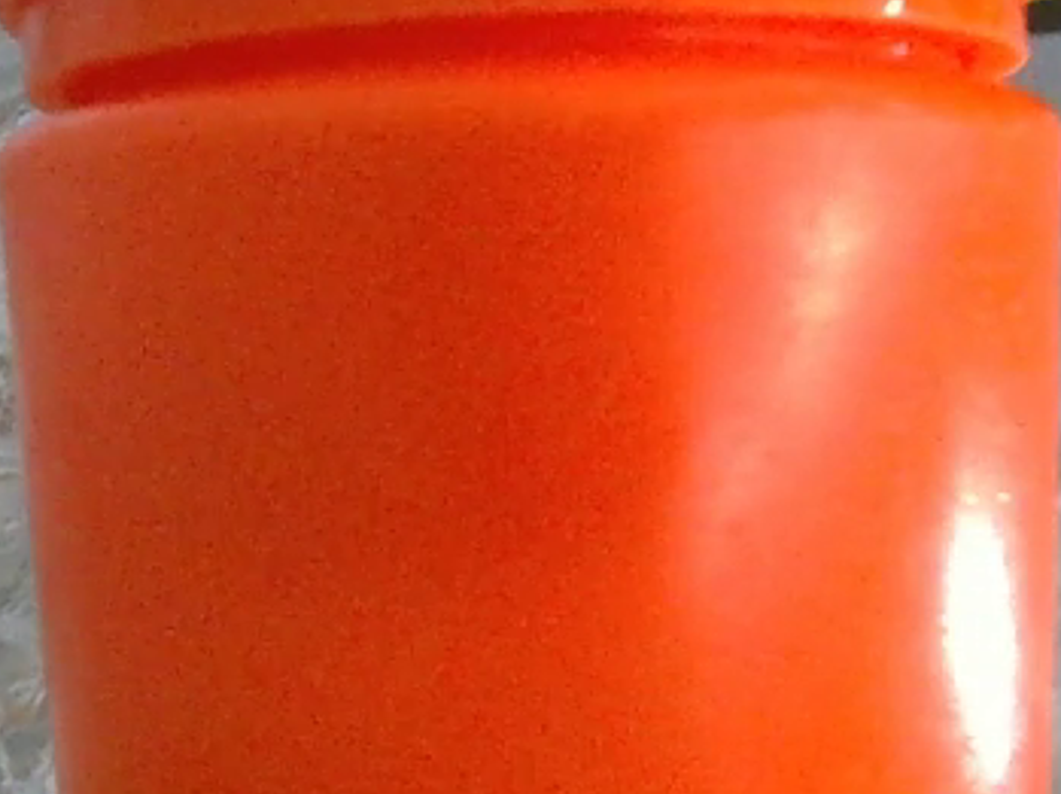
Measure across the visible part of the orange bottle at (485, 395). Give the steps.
Physical span: about 5.1 cm
Edges: (22, 395), (1056, 395)
Span in pixels = 1056 - 22 = 1034 px
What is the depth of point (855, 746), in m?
0.053
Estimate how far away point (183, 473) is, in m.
0.052
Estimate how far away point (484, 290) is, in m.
0.048
